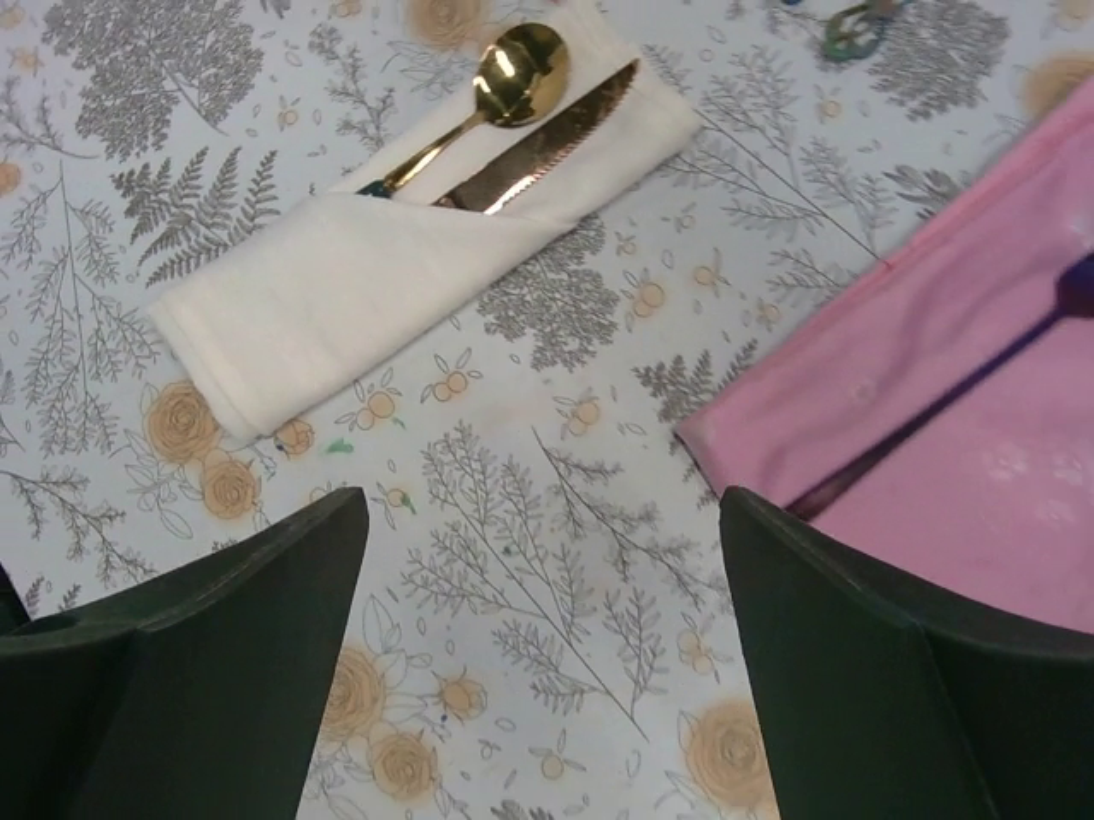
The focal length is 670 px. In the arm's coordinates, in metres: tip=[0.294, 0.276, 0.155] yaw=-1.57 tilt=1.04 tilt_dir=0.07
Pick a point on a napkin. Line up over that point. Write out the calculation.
Napkin: at (305, 306)
Where the gripper would land: (586, 516)
Offset right in the picture ≈ -0.120 m
Offset up in the picture ≈ 0.090 m
Picture right, in the arm's axes = (cos(yaw), sin(yaw)) = (cos(-1.57), sin(-1.57)) = (0.001, -1.000)
Picture up, in the arm's axes = (-sin(yaw), cos(yaw)) = (1.000, 0.001)
Move = offset right × picture right + offset up × picture up = -0.120 × (0.001, -1.000) + 0.090 × (1.000, 0.001) = (0.090, 0.120) m
Goal = tip + move = (0.294, 0.276) + (0.090, 0.120) = (0.384, 0.396) m
Distance to move = √(0.090² + 0.120²) = 0.150 m
Lined up already (within 0.02 m)? 0.150 ≥ 0.02, so no
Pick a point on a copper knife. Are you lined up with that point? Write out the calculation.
Copper knife: at (522, 163)
Where the gripper would land: (586, 516)
Offset right in the picture ≈ -0.026 m
Offset up in the picture ≈ 0.155 m
Picture right, in the arm's axes = (cos(yaw), sin(yaw)) = (cos(-1.57), sin(-1.57)) = (0.001, -1.000)
Picture up, in the arm's axes = (-sin(yaw), cos(yaw)) = (1.000, 0.001)
Move = offset right × picture right + offset up × picture up = -0.026 × (0.001, -1.000) + 0.155 × (1.000, 0.001) = (0.155, 0.026) m
Goal = tip + move = (0.294, 0.276) + (0.155, 0.026) = (0.449, 0.302) m
Distance to move = √(0.155² + 0.026²) = 0.157 m
Lined up (within 0.02 m)? 0.157 ≥ 0.02, so no
